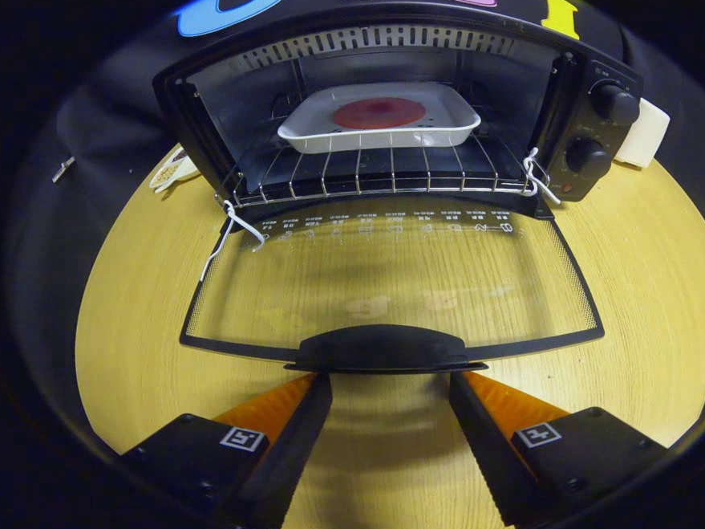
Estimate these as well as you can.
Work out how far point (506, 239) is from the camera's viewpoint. ~19.0 centimeters
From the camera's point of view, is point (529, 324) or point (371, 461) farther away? Point (529, 324)
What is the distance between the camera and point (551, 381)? ~12.8 centimeters
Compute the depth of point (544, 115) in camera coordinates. ~11.5 centimeters
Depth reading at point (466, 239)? ~19.7 centimeters
